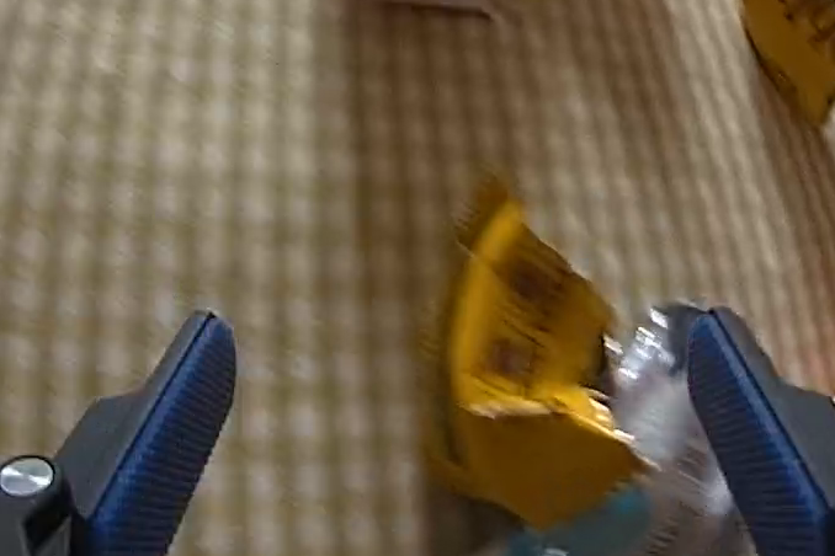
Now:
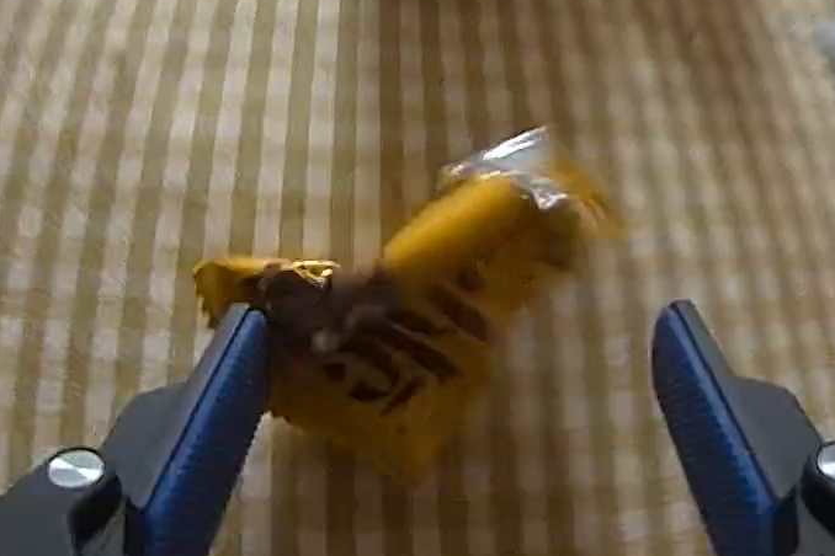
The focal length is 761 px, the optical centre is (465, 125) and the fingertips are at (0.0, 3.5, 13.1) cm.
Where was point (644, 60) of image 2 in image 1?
[579, 97]
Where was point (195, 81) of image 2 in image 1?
[179, 109]
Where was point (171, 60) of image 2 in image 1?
[156, 87]
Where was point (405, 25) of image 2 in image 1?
[369, 58]
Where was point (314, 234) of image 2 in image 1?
[297, 259]
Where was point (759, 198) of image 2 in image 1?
[675, 227]
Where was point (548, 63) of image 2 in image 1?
[496, 98]
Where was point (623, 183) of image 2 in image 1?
[562, 212]
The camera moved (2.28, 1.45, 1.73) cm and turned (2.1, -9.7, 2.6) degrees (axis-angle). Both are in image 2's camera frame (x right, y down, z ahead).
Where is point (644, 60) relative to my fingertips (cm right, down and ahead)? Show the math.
Same point in image 1: (579, 97)
Lens distortion: small
With the camera's turn undone = (579, 97) rotated by (-2.1, 9.7, -2.6) degrees = (714, 116)
Parallax in x = 714 - 644 = 70 px
Pixels from centre = 714 - 465 = 249 px
Depth = (focal length * move right - pixels from centre * move ahead) / parallax = (761 * 2.28 - 249 * 1.73) / 70 = (1735.08 - 430.77) / 70 = 1304.31 / 70 = 18.6 cm
Right of the camera = (x - centre x) * depth / focal length = (644 - 465) * 18.6 / 761 = 4.4 cm
Down from the camera = (y - centre y) * depth / focal length = (60 - 125) * 18.6 / 761 = -1.6 cm
Offset = (right, down, depth) - fingertips = (4.4, -1.6, 18.6) - (0.0, 3.5, 13.1) = (4.4, -5.1, 5.5) cm
Between the fingers? no
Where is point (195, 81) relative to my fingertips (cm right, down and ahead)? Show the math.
Same point in image 1: (179, 109)
Lens distortion: small
With the camera's turn undone = (179, 109) rotated by (-2.1, 9.7, -2.6) degrees = (319, 147)
Parallax in x = 319 - 195 = 124 px
Pixels from centre = 319 - 465 = -146 px
Depth = (focal length * move right - pixels from centre * move ahead) / parallax = (761 * 2.28 - (-146) * 1.73) / 124 = (1735.08 - (-252.58)) / 124 = 1987.66 / 124 = 16.0 cm
Right of the camera: about -6.0 cm
Down from the camera: about -1.0 cm
Offset = (right, down, depth) - fingertips = (-6.0, -1.0, 16.0) - (0.0, 3.5, 13.1) = (-6.0, -4.5, 2.9) cm
Between the fingers? no
